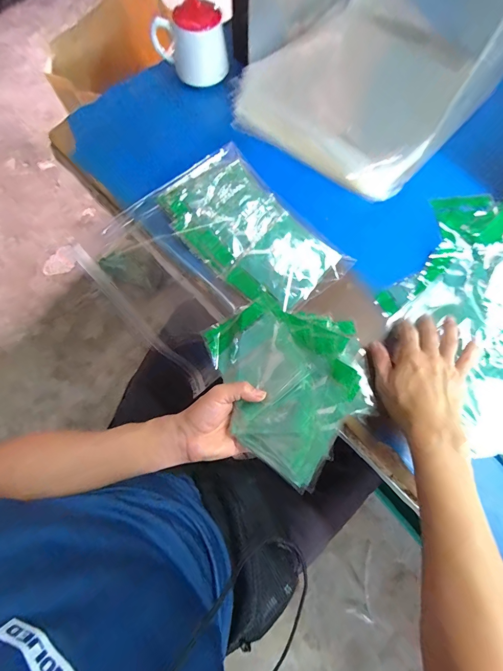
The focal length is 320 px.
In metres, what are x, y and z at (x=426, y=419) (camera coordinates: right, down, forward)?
(0.189, 0.090, 0.344)

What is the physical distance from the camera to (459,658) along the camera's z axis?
0.815 feet

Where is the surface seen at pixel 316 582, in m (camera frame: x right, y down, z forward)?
(0.191, 0.723, 0.935)

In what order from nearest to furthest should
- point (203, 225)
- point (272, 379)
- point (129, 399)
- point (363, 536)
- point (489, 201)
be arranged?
1. point (272, 379)
2. point (203, 225)
3. point (489, 201)
4. point (129, 399)
5. point (363, 536)

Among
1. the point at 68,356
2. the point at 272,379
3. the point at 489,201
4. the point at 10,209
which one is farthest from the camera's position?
the point at 10,209

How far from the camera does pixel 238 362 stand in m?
0.427

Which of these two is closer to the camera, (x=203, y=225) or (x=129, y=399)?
(x=203, y=225)

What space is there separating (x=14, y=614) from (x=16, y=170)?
1795 millimetres

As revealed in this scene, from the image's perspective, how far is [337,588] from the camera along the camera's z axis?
0.951 meters

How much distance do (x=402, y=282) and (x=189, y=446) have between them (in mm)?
380

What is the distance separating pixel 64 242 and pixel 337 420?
1.384 m

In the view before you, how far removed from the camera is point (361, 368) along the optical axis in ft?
1.395

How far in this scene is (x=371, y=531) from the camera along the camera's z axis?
989mm

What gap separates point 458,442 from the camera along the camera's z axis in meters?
0.326

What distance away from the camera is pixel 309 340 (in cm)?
39.9

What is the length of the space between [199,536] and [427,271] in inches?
18.98

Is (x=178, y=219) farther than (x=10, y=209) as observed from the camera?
No

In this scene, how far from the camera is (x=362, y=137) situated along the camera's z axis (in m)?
0.938

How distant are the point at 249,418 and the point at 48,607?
9.36 inches

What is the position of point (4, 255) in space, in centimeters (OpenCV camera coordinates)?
(-101.9, -32.8, 131.7)

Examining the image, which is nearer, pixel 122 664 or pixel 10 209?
pixel 122 664

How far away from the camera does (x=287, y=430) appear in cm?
36.7

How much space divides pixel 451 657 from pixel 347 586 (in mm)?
872
